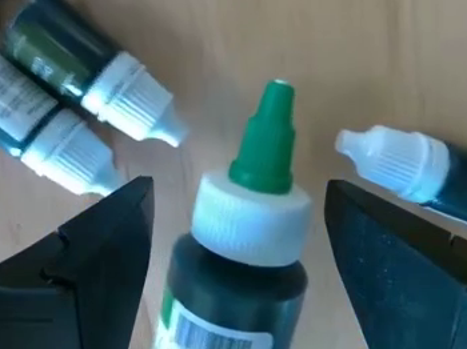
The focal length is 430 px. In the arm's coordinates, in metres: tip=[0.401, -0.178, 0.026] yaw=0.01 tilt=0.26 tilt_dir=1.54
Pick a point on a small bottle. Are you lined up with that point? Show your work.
Small bottle: at (464, 184)
Spot straight below the gripper: (248, 201)
Offset right in the image ≈ 0.052 m
Offset up in the image ≈ 0.005 m
Image right, in the arm's axes = (cos(yaw), sin(yaw)) = (cos(0.01), sin(0.01)) = (1.000, 0.010)
Image up, in the arm's axes = (-sin(yaw), cos(yaw)) = (-0.010, 1.000)
Move = offset right × image right + offset up × image up = 0.052 × (1.000, 0.010) + 0.005 × (-0.010, 1.000) = (0.052, 0.006) m
New position = tip + move = (0.401, -0.178) + (0.052, 0.006) = (0.453, -0.172) m
Distance to move = √(0.052² + 0.006²) = 0.052 m
Lined up (within 0.02 m)? 0.052 ≥ 0.02, so no
